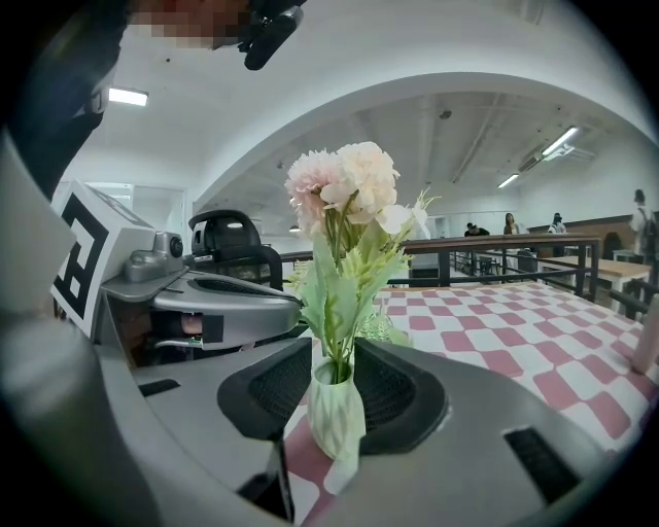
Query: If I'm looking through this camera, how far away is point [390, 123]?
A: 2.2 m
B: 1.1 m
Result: A
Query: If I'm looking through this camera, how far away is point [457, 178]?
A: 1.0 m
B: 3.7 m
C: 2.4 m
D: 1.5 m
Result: B
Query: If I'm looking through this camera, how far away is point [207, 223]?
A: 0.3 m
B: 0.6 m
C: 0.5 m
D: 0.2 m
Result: C
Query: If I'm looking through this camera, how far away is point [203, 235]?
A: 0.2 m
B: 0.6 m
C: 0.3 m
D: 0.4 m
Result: D
